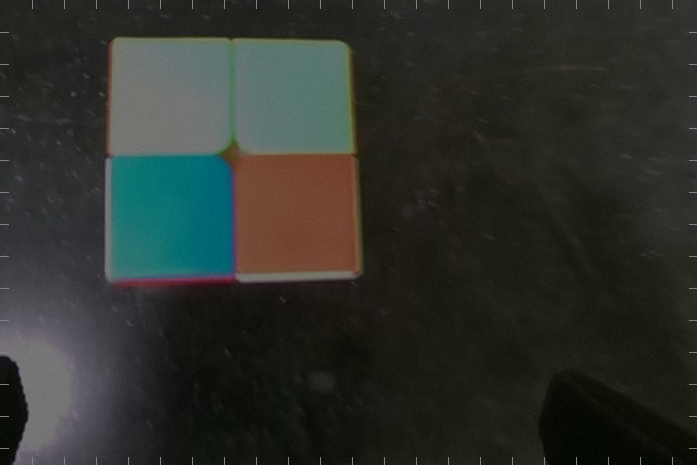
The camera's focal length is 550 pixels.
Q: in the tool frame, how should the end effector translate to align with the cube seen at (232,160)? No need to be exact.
1 centimetre left, 3 centimetres up
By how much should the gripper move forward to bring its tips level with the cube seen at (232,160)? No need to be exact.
3 centimetres
